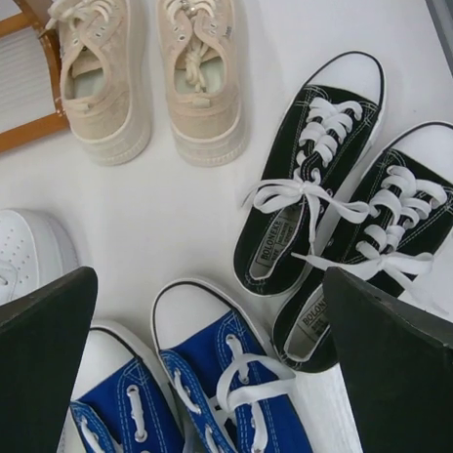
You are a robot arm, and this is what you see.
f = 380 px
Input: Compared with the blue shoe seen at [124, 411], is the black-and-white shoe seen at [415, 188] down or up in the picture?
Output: Up.
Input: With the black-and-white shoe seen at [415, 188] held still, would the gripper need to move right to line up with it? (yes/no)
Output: Yes.
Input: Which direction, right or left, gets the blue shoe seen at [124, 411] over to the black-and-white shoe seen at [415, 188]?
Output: Right.
